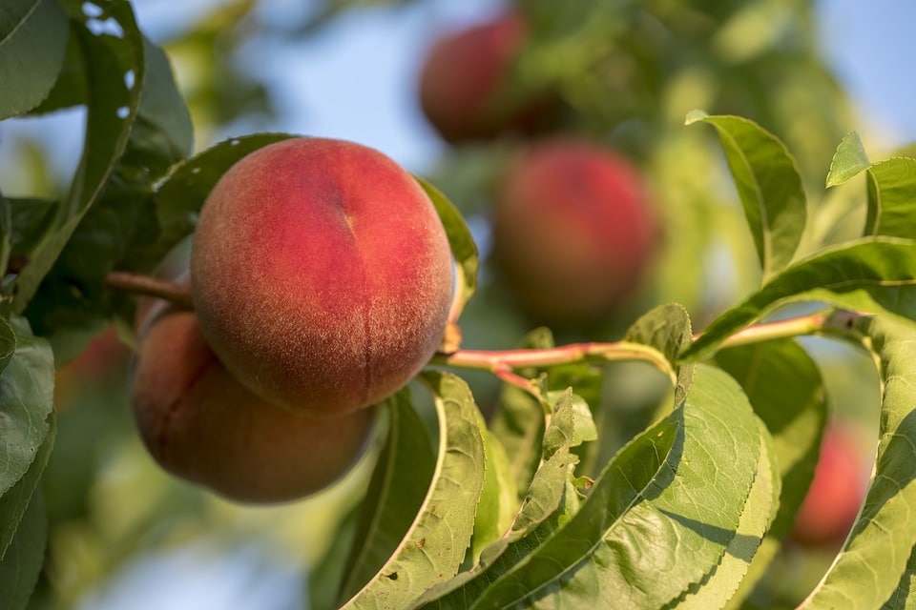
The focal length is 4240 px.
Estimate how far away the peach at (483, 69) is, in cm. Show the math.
Opposite edges: (439, 135), (552, 97)
Actual span ~ 5.8 cm
Span in pixels = sqrt((552 - 439)**2 + (135 - 97)**2) = 119 px
Depth = focal length * actual span / span in pixels = 4240 * 5.8 / 119 = 206.7 cm
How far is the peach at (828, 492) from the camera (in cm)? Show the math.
Opposite edges: (846, 429), (806, 545)
Actual span ~ 5.4 cm
Span in pixels = sqrt((846 - 806)**2 + (545 - 429)**2) = 123 px
Depth = focal length * actual span / span in pixels = 4240 * 5.4 / 123 = 186.1 cm
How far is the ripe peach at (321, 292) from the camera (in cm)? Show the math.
Opposite edges: (321, 138), (321, 413)
Actual span ~ 7.3 cm
Span in pixels = 413 - 138 = 275 px
Depth = focal length * actual span / span in pixels = 4240 * 7.3 / 275 = 112.6 cm
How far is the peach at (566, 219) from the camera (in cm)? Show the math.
Opposite edges: (575, 139), (575, 320)
Actual span ~ 7.8 cm
Span in pixels = 320 - 139 = 181 px
Depth = focal length * actual span / span in pixels = 4240 * 7.8 / 181 = 182.7 cm
